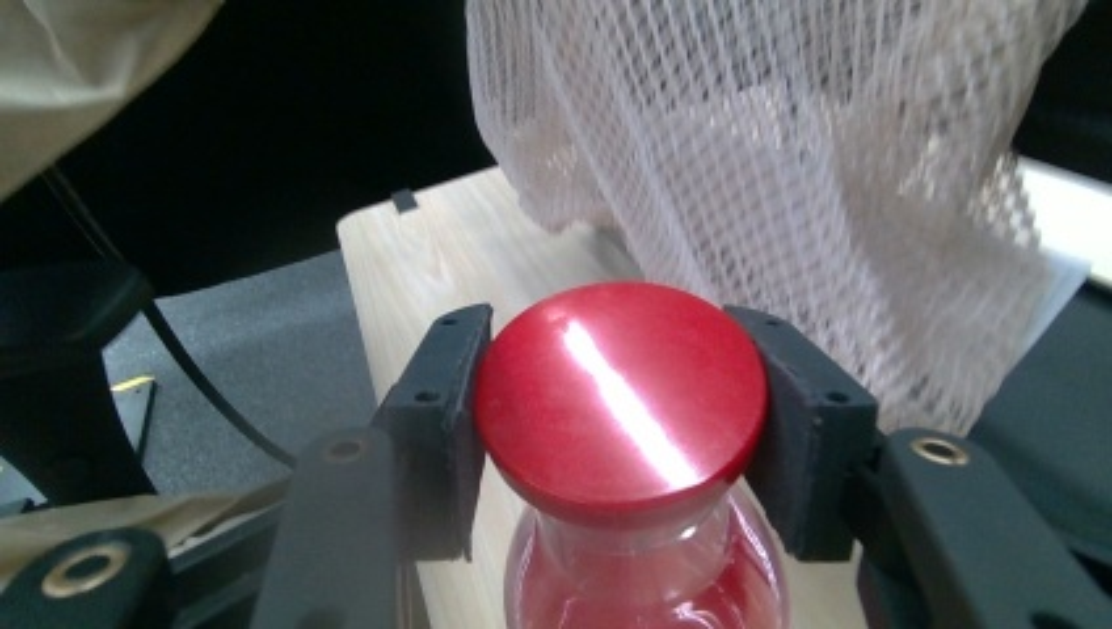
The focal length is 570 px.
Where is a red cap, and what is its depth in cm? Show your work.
Position in the image: (622, 394)
Edge pixels: (476, 404), (764, 404)
Apparent size = 764 - 476 = 288 px
Real size ≈ 3.9 cm
Distance from the camera = focal length · real size / apparent size = 570 · 3.9 / 288 = 7.7 cm
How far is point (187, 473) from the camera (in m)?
1.23
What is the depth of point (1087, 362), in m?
0.30
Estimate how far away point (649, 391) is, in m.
0.08
